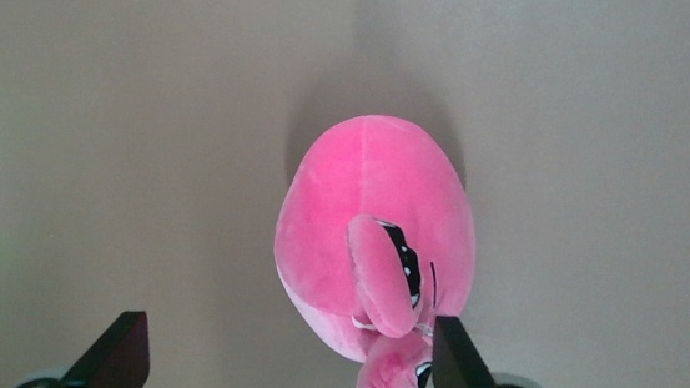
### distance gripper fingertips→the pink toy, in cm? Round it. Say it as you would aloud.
Nine centimetres.

